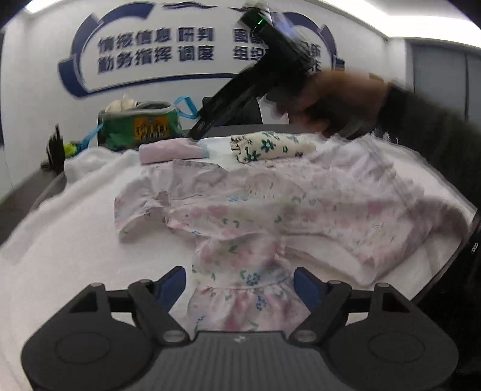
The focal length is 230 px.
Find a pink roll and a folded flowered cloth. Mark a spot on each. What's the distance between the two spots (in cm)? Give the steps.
Pink roll: pixel (171, 152), depth ≈ 49.0 cm
Folded flowered cloth: pixel (271, 147), depth ≈ 43.9 cm
Gap in the image plane ≈ 22.2 cm
Depth gap = 49.0 − 43.9 = 5.1 cm
Total distance = √(gap in the image plane² + depth gap²) = √(22.2² + 5.1²) = 22.8 cm
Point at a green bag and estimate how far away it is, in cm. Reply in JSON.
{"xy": [141, 128], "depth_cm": 65.2}
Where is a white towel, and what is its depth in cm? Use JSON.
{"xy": [60, 241], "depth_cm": 21.9}
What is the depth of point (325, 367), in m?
0.044
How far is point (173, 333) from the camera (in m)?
0.060
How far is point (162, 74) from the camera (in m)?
2.054
